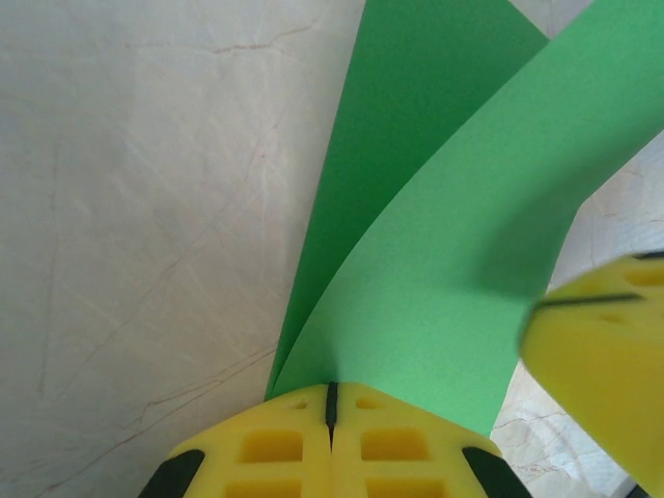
Question: Depth of the point at x=598, y=409 from the viewer (millimetres)? Number only.
Answer: 80

Question: In this image, which is closer: the point at x=614, y=209 or the point at x=661, y=338?
Answer: point at x=661, y=338

Question: Please estimate how far the point at x=661, y=338 lies from the point at x=117, y=53. Measure in millimetres. Number only.
Answer: 98

Question: For the point at x=619, y=411 and the point at x=117, y=53, which is farther from the camera?
Answer: point at x=619, y=411

Question: Work out which of the point at x=127, y=44 and the point at x=494, y=89 is closer to the camera.
Answer: point at x=127, y=44

Question: Find the distance between the point at x=598, y=409 and the point at x=614, y=209. Measure in millimetres. Number only.
Answer: 80

Question: Distance between the point at x=494, y=89 and the point at x=619, y=411 please
Measure in millimetres. Number only.
Answer: 72

